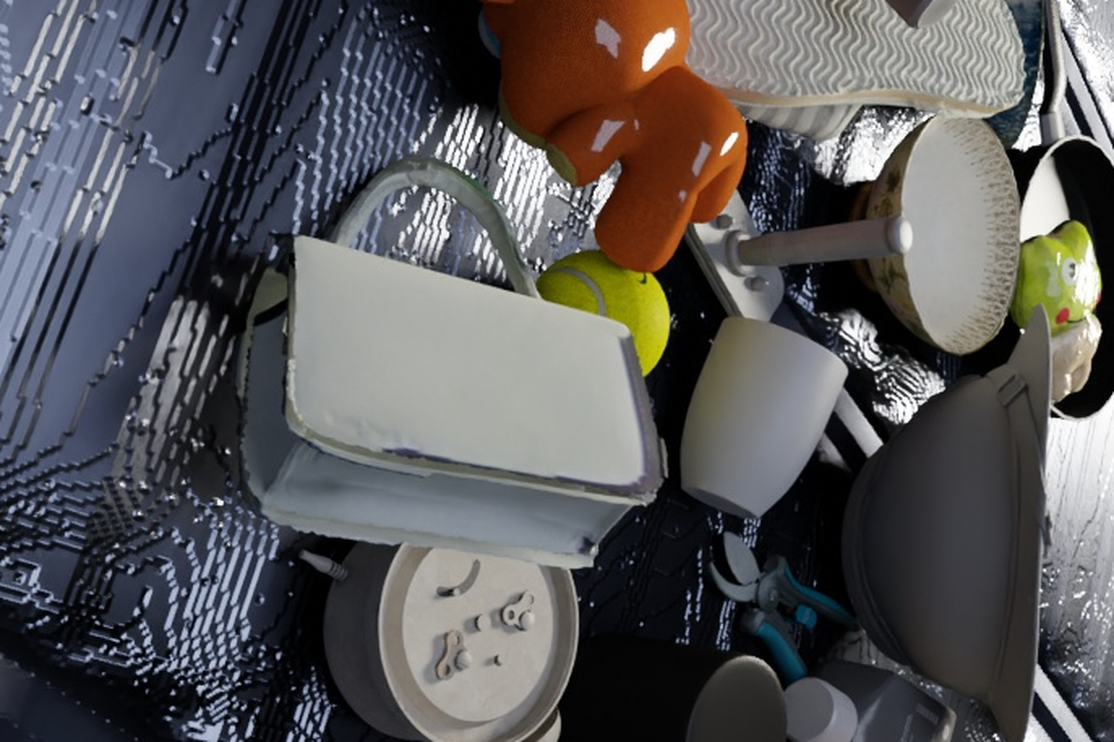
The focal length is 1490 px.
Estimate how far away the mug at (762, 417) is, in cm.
78.9
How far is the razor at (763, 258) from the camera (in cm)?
76.4
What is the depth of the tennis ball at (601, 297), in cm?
68.0
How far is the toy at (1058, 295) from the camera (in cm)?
98.5
